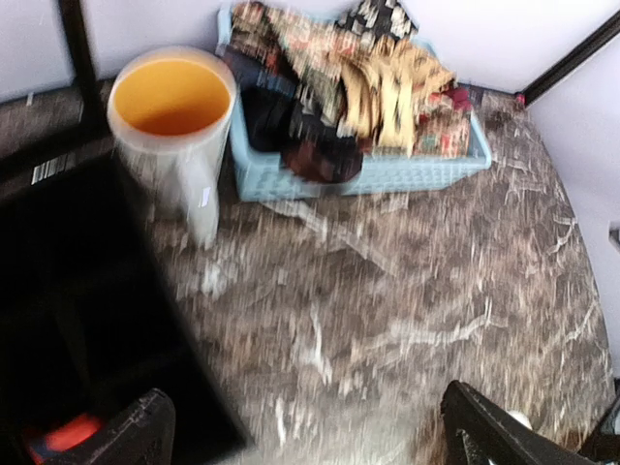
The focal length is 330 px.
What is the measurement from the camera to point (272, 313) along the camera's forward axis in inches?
11.67

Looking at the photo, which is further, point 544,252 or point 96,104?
point 544,252

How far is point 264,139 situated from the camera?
0.875 ft

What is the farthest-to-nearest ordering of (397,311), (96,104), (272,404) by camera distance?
(397,311) → (272,404) → (96,104)

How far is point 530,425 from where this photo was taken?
0.34 meters

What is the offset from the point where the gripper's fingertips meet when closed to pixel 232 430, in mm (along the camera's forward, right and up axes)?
(97, -48, -75)

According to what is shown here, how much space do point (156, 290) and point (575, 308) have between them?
2.124 ft

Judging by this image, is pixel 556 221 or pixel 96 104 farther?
pixel 556 221

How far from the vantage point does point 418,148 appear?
12.47 inches

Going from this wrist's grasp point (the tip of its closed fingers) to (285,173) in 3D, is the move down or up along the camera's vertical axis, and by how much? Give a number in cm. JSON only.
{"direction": "up", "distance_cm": 10.3}

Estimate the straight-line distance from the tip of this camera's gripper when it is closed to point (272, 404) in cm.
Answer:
20.4

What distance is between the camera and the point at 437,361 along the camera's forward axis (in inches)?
13.04

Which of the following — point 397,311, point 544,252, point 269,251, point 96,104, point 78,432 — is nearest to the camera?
point 78,432

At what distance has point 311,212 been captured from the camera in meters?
0.34

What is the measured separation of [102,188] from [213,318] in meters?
0.14

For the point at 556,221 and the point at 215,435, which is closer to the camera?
the point at 215,435

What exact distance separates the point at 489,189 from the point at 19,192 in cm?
56.5

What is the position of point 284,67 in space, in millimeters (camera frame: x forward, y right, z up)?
(279, -16, 153)

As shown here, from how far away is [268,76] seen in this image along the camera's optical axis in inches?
9.89

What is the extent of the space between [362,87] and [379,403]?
0.985ft

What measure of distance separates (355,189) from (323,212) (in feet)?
0.14

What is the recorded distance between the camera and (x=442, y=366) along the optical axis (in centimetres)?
33.2

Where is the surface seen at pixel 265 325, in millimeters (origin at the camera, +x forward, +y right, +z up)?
(291, -32, -83)

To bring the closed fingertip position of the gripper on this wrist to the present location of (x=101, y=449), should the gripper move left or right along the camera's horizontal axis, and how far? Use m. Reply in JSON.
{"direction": "left", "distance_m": 0.048}

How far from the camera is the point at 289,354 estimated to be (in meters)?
0.29

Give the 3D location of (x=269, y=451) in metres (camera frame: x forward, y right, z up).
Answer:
(0.253, -0.029, -0.195)

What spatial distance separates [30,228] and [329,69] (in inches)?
11.18
